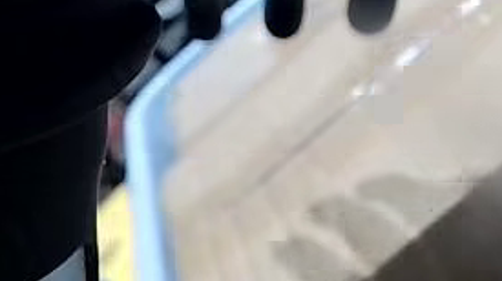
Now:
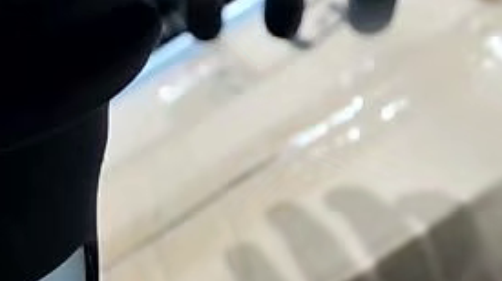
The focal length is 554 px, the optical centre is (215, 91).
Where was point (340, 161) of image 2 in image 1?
[476, 43]
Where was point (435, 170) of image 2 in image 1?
out of view
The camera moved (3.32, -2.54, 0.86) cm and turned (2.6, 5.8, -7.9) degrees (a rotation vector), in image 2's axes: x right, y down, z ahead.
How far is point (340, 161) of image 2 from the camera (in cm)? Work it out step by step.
In image 1: (476, 43)
Lens distortion: small
Corrected for the turn = (476, 43) rotated by (-2.6, -5.8, 7.9) degrees = (412, 101)
Disparity in x = 412 - 340 = 72 px
Pixels from centre = 412 - 215 = 197 px
Depth = (focal length * move right - pixels from centre * move ahead) / disparity = (554 * 3.32 - 197 * 0.86) / 72 = (1839.28 - 169.42) / 72 = 1669.86 / 72 = 23.2 cm
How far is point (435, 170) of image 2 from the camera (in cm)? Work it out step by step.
In image 1: out of view, so can't triangulate
Depth: about 20.7 cm
